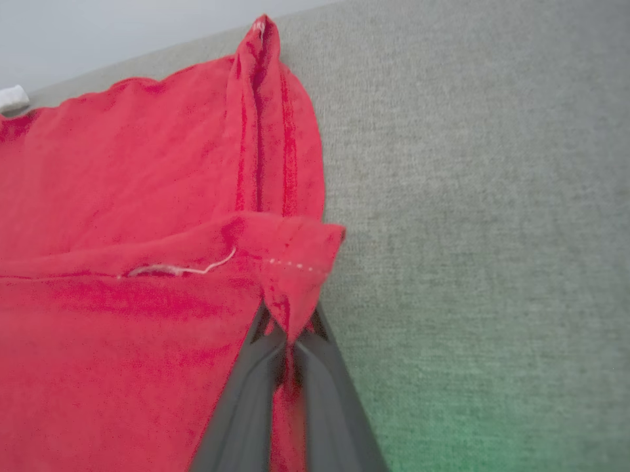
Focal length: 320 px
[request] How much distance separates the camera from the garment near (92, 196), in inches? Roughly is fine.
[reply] 6 inches
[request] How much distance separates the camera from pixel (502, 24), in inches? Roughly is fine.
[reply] 7 inches
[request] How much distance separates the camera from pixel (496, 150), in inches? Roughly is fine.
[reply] 5 inches
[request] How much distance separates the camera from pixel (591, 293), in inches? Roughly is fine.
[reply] 4 inches
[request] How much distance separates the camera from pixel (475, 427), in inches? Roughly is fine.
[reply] 4 inches
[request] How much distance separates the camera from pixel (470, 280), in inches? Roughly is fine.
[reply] 5 inches
